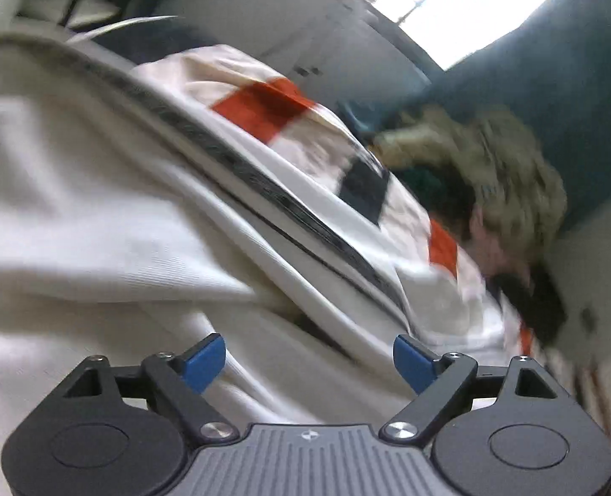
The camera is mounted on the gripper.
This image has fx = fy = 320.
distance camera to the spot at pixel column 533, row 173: 1.17 m
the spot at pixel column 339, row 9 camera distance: 1.20 m
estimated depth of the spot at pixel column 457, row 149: 1.28 m
